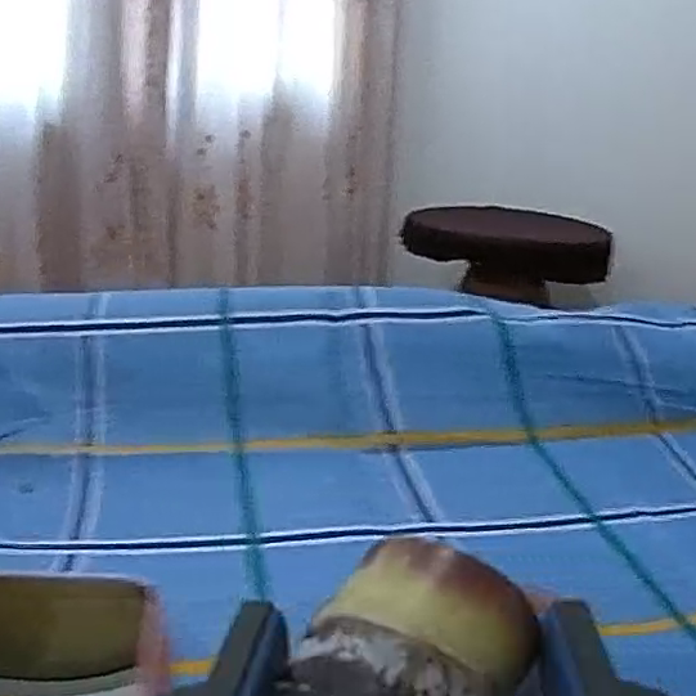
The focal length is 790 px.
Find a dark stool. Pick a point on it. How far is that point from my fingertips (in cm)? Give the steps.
Where the fingertips would meet: pixel (410, 629), depth ≈ 13.1 cm
Dark stool: pixel (510, 250), depth ≈ 204.6 cm
Forward = object depth − fingertip depth = 204.6 − 13.1 = 191.5 cm
Right of the fingertips ≈ 26.1 cm
Down from the fingertips ≈ -49.9 cm
Distance = √(forward² + right² + down²) = √(191.5² + 26.1² + (-49.9)²) = 199.6 cm
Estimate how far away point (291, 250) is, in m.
2.12
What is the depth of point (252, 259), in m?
1.96
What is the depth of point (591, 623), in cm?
11.0
